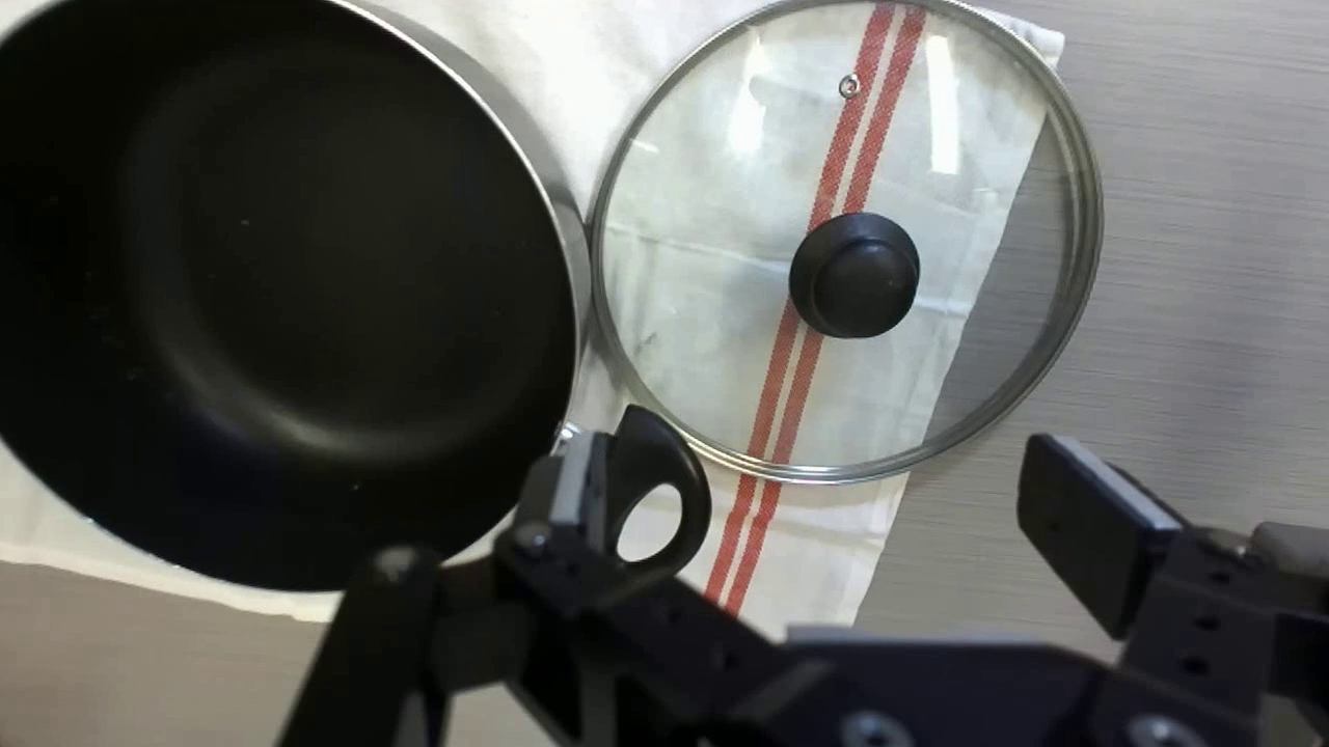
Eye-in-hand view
(1) If this photo were mirrored horizontally, which would appear on the right, the black knob or the pot handle?
A. the pot handle B. the black knob
Solution: A
(2) From the camera's view, the space between the black knob and the pot handle lies on which side of the black knob, right or left?
A. left B. right
Solution: A
